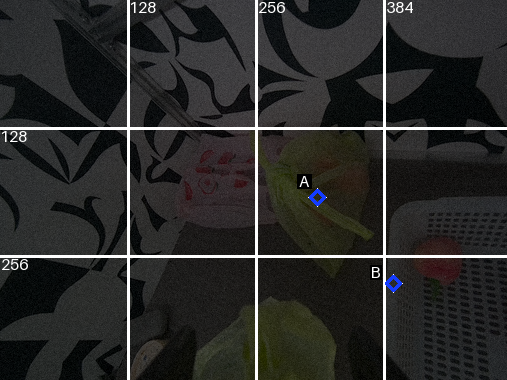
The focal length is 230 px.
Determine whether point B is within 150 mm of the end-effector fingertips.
no
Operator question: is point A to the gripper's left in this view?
no
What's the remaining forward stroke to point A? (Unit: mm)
Something like 293 mm.
